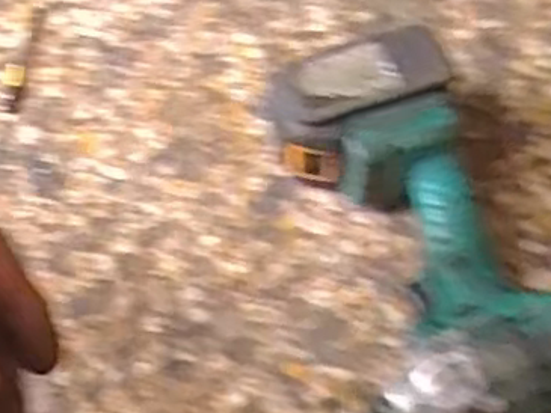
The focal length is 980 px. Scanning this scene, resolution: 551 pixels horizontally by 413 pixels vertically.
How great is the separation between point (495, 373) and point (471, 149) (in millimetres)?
200

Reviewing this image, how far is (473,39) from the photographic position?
713 millimetres

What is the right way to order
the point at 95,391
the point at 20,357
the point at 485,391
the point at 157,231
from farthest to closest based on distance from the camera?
the point at 157,231, the point at 95,391, the point at 485,391, the point at 20,357

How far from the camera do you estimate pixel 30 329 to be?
310mm

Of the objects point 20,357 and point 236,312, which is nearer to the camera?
point 20,357

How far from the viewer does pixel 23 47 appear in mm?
712

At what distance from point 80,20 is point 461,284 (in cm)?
35.5

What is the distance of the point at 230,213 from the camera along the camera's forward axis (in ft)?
2.077

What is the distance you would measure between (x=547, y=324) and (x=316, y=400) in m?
0.136

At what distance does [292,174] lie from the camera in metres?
0.643

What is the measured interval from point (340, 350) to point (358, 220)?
0.296 ft

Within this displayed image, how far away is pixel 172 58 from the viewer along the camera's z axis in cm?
70.7

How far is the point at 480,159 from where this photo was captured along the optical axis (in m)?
0.659

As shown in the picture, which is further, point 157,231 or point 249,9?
point 249,9

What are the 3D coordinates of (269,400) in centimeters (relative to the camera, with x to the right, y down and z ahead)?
(-0.4, 11.1, 56.3)

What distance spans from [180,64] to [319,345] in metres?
0.243

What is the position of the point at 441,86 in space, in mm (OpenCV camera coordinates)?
(102, -74, 601)

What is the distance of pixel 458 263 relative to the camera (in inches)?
22.10

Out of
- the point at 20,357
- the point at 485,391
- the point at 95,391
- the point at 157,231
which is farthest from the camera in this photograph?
the point at 157,231

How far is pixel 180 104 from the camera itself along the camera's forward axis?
0.683m

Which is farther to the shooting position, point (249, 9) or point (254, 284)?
point (249, 9)

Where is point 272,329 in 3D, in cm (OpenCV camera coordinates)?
(-0.2, 7.4, 58.8)
